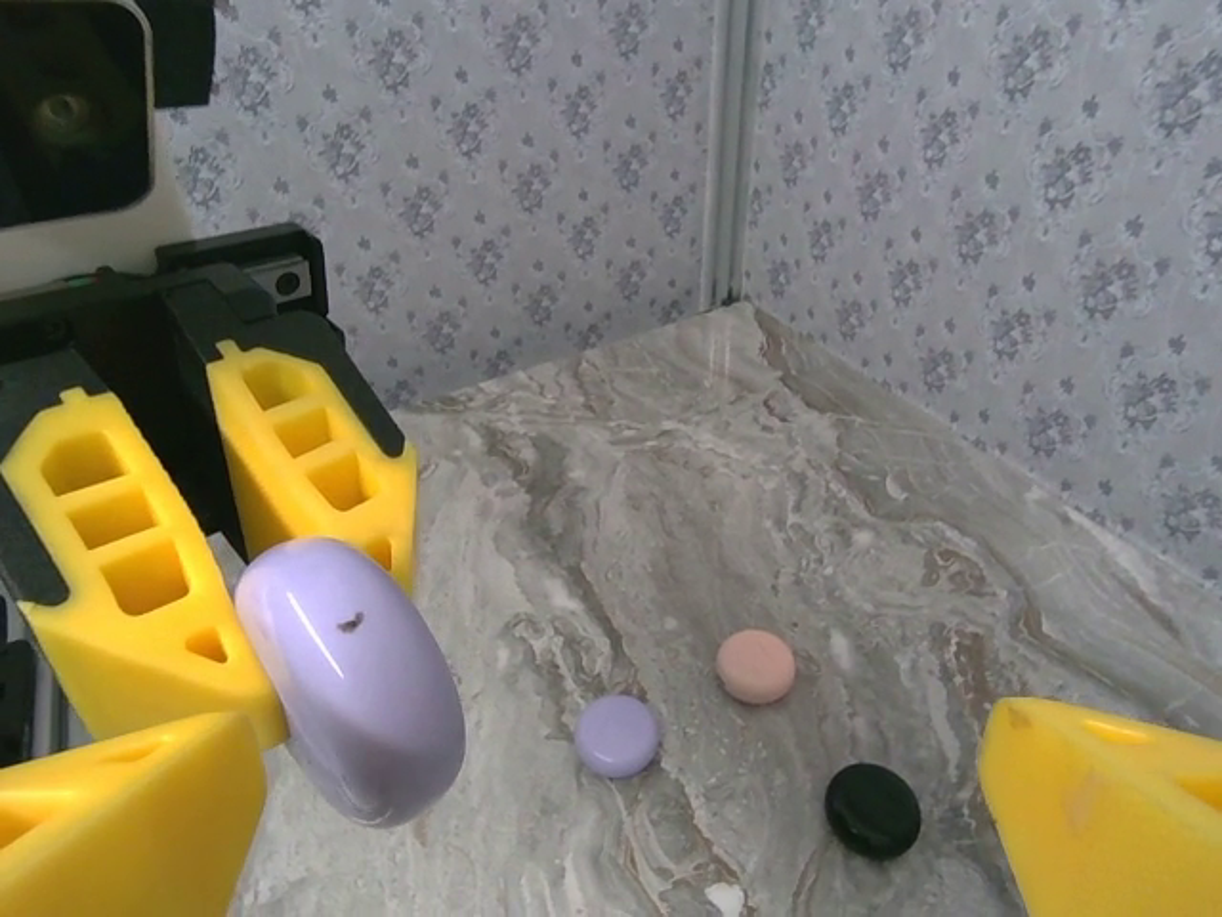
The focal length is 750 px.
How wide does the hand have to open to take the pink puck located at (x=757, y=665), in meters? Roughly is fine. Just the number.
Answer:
0.05
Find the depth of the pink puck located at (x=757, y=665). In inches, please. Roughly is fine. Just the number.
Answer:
18
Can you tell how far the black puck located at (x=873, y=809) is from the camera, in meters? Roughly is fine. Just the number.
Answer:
0.39
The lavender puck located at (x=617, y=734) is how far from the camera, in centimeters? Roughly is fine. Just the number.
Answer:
43
